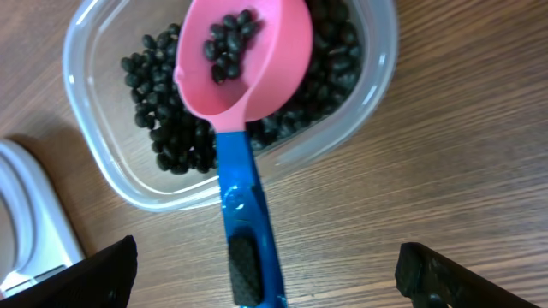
whats the distance gripper tips -> the blue handle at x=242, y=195
Report lengths in m. Answer in JSON.
Answer: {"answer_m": 0.025}
Does the direction the gripper faces take it within 0.03 m of the pink scoop at x=278, y=45? Answer in JSON.
Answer: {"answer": false}
Measure the sideways offset of the white scale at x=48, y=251 from the jaws. Report lengths in m. Answer in JSON. Use signs: + is right.
Answer: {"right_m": -0.226}
The pink scoop at x=278, y=45 — how far ahead of the fingertips along the approach axis in m? Answer in JSON.
Answer: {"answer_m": 0.047}
if the hand moves 0.1 m straight ahead, does it still fall short of the white scale
Answer in JSON.
Answer: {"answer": true}
